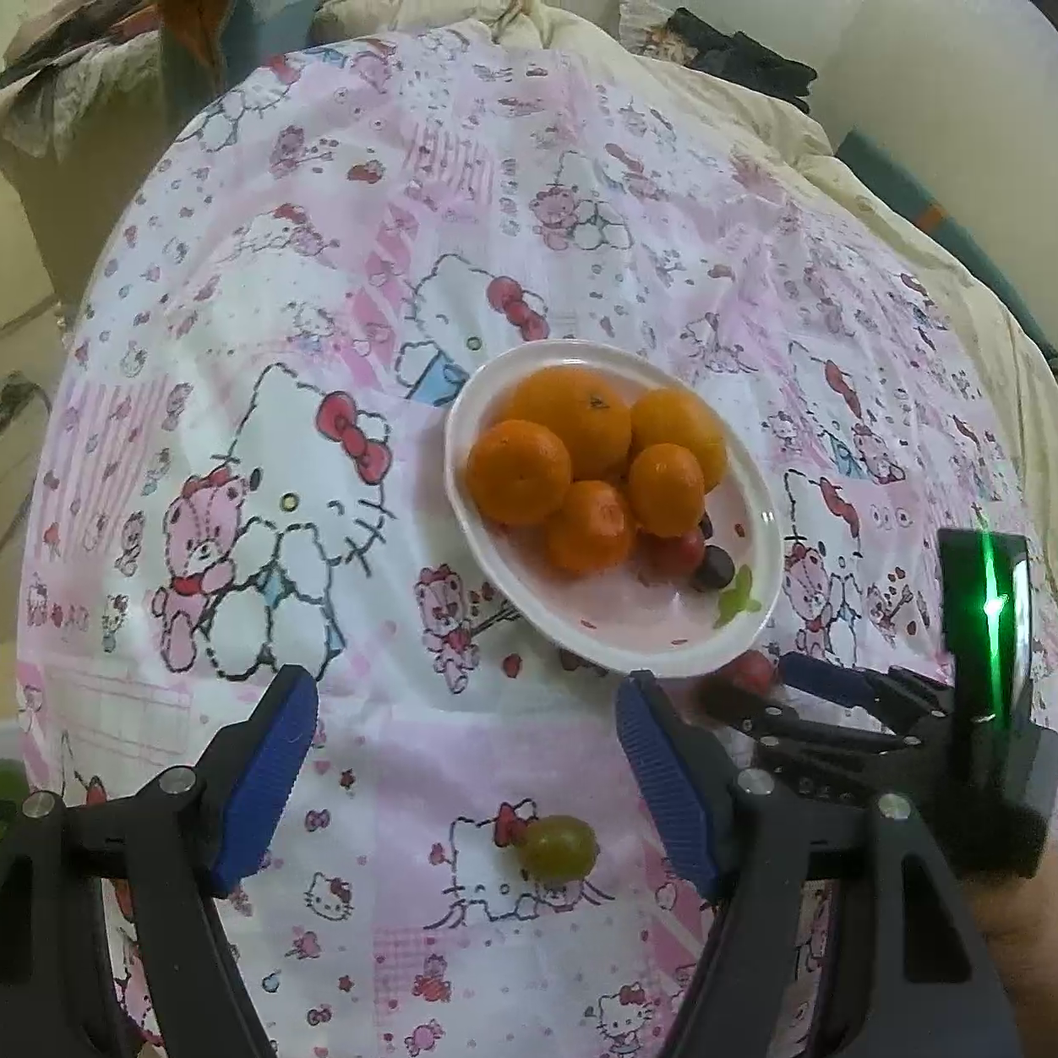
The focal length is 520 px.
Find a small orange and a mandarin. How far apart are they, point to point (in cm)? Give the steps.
Small orange: pixel (520, 478), depth ≈ 21.2 cm
Mandarin: pixel (576, 402), depth ≈ 22.8 cm
Offset in the image plane ≈ 4.7 cm
Depth offset = 22.8 - 21.2 = 1.6 cm
Straight-line distance = sqrt(offset in the image plane^2 + depth offset^2) = sqrt(4.7^2 + 1.6^2) = 5.0 cm
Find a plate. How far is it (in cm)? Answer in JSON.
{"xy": [623, 619], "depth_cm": 24.0}
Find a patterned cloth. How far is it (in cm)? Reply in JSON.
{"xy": [388, 211], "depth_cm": 30.4}
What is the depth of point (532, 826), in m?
0.180
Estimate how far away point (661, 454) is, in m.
0.223
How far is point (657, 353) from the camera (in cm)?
32.1
